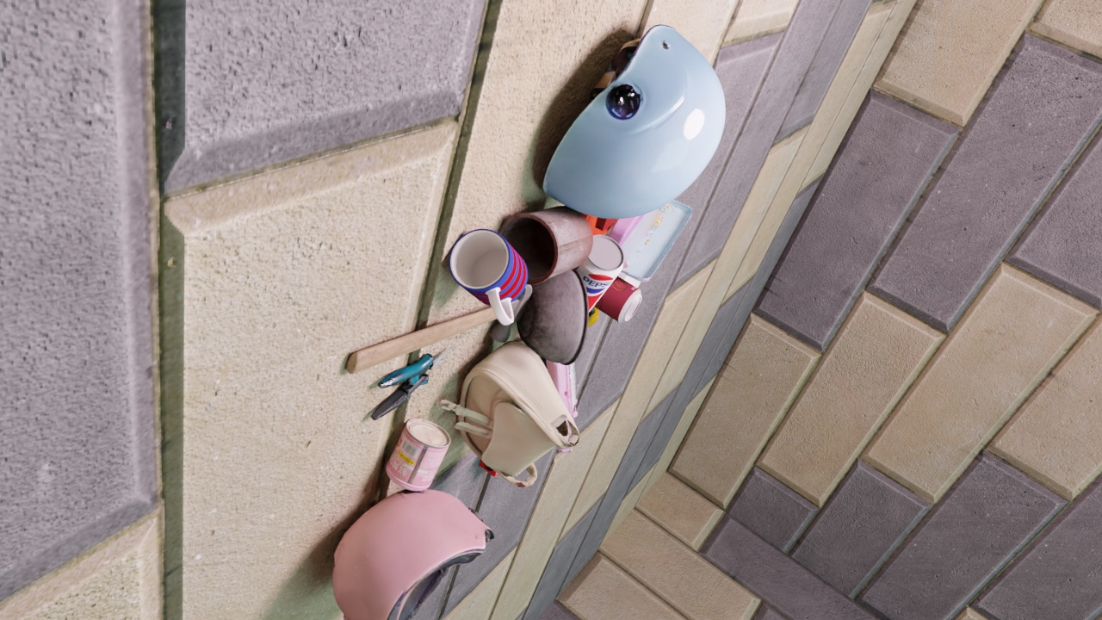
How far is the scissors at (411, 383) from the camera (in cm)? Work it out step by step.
Edge pixels: (369, 415), (446, 349)
Actual size parallel to the image plane ≈ 12.8 cm
Size in pixels = sqrt((446 - 369)^2 + (415 - 349)^2) = 101 px
Focal length ≈ 790 px
Depth = focal length * actual size / size in pixels = 790 * 12.8 / 101 = 100.1 cm
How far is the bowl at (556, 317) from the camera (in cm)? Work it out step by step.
Edge pixels: (565, 271), (565, 365)
Actual size parallel to the image plane ≈ 13.5 cm
Size in pixels = 365 - 271 = 94 px
Depth = focal length * actual size / size in pixels = 790 * 13.5 / 94 = 113.5 cm
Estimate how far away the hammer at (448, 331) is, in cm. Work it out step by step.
Edge pixels: (345, 369), (527, 299)
Actual size parallel to the image plane ≈ 24.5 cm
Size in pixels = sqrt((527 - 345)^2 + (369 - 299)^2) = 195 px
Depth = focal length * actual size / size in pixels = 790 * 24.5 / 195 = 99.3 cm
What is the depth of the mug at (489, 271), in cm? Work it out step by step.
Edge pixels: (458, 238), (526, 301)
Actual size parallel to the image plane ≈ 11.0 cm
Size in pixels = sqrt((526 - 458)^2 + (301 - 238)^2) = 93 px
Depth = focal length * actual size / size in pixels = 790 * 11.0 / 93 = 93.4 cm
